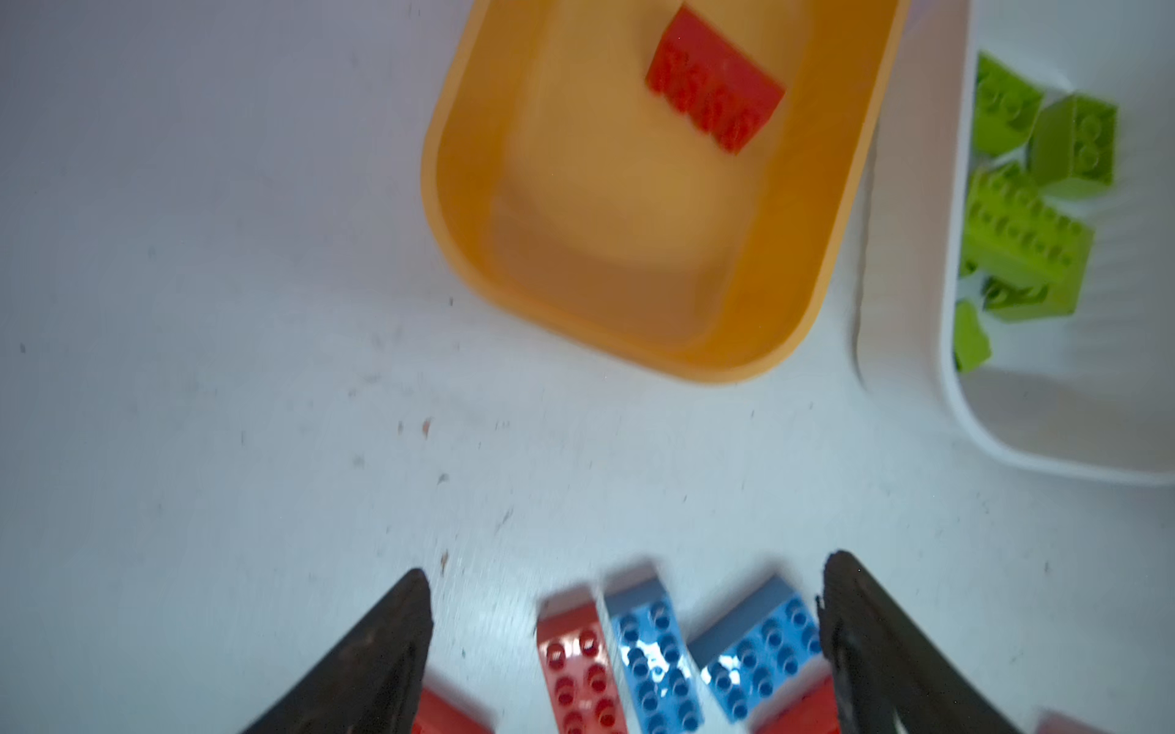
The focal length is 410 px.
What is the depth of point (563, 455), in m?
0.217
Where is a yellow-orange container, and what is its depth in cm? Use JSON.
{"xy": [655, 243], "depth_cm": 22.3}
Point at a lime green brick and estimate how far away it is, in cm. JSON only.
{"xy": [1071, 154], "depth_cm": 23.5}
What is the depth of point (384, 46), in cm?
21.0
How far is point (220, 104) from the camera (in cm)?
20.0
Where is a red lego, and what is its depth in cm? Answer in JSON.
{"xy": [716, 87], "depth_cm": 20.1}
